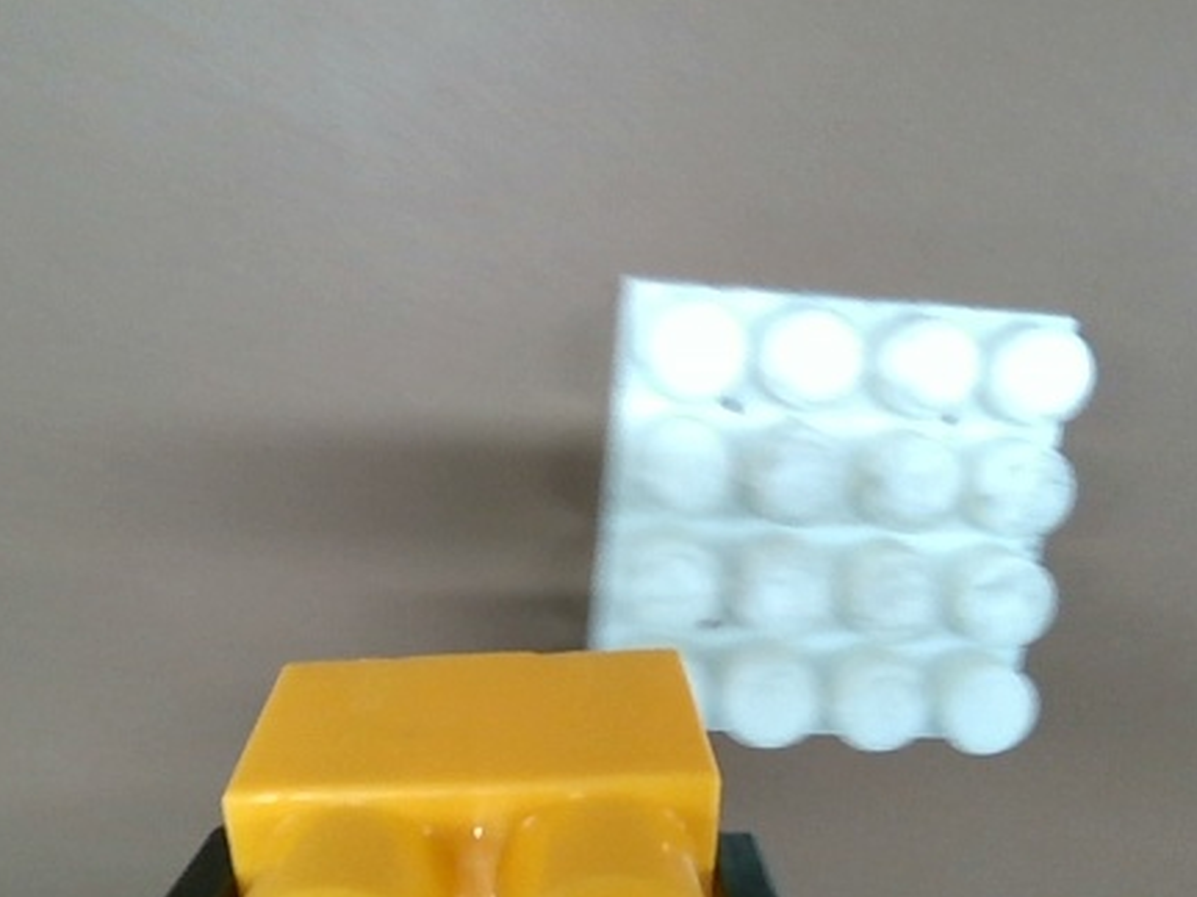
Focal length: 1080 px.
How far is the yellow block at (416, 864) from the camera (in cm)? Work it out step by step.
Physical size: about 6.0 cm
Opposite edges: (237, 868), (711, 859)
Size in the image = sqrt((711 - 237)^2 + (868 - 859)^2) = 474 px
Depth = focal length * physical size / size in the image = 1080 * 6.0 / 474 = 13.7 cm
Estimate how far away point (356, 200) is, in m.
0.279
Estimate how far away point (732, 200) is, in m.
0.289
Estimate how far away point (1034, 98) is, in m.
0.291
